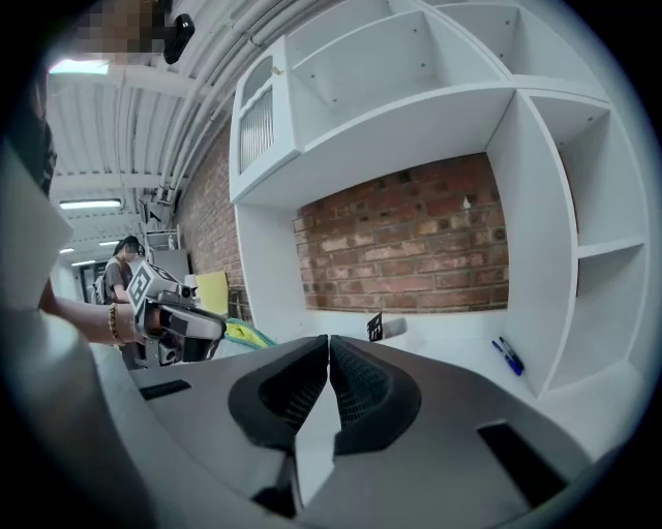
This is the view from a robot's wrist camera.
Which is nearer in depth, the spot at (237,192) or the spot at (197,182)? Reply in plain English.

The spot at (237,192) is nearer the lens.

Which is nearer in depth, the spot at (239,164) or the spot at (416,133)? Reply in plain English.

The spot at (416,133) is nearer the lens.

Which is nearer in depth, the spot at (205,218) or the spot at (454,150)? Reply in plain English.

The spot at (454,150) is nearer the lens.

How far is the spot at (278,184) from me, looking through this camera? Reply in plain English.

The spot at (278,184) sits about 38.7 centimetres away.

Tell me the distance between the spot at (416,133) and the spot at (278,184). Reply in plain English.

Roughly 34.9 centimetres.

